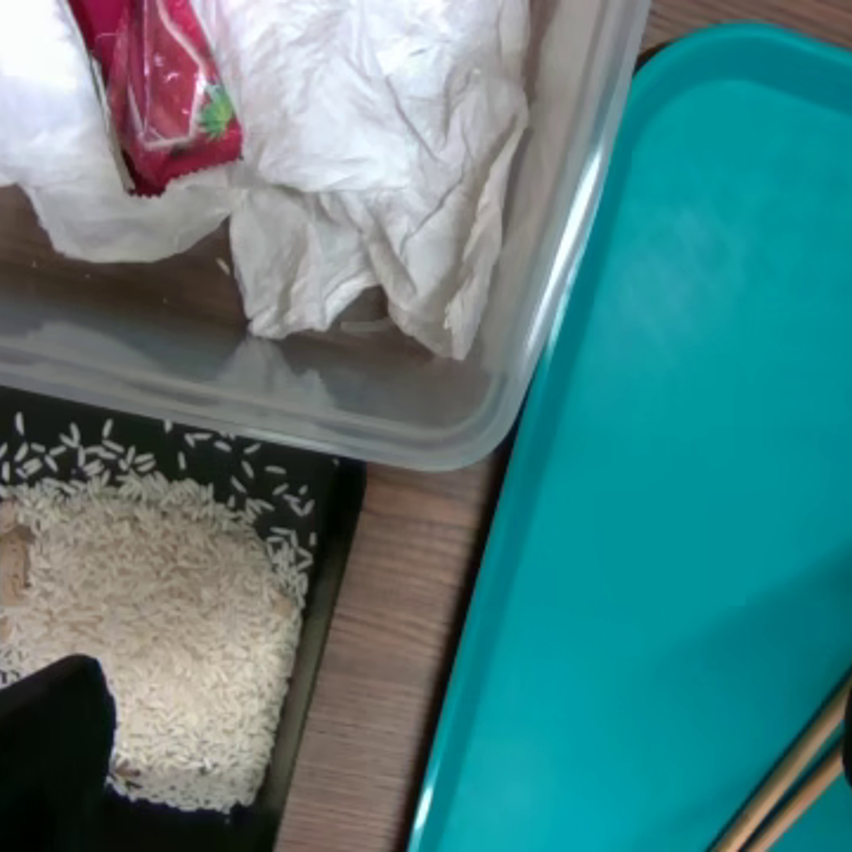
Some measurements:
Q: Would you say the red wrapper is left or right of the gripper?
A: left
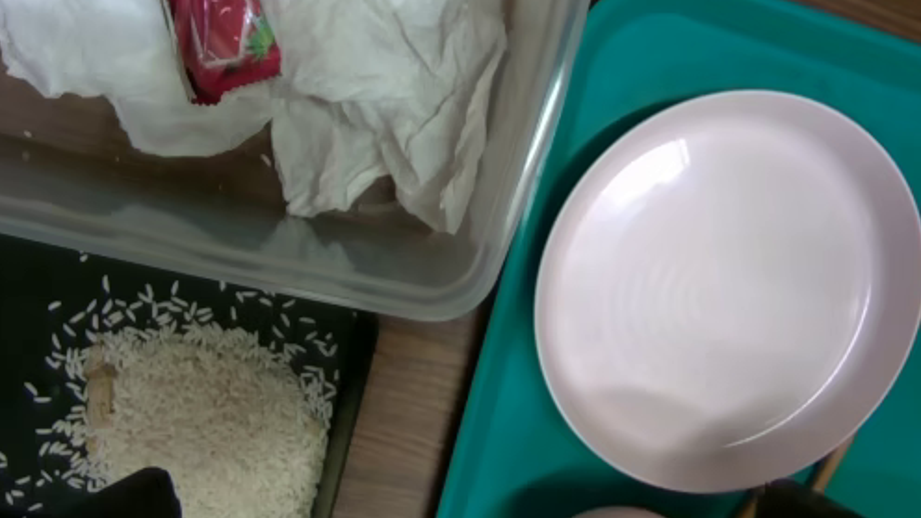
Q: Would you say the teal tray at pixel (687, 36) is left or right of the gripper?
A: right
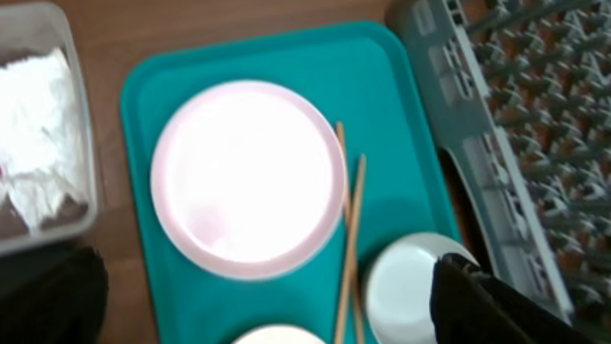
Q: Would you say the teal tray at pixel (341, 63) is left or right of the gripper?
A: right
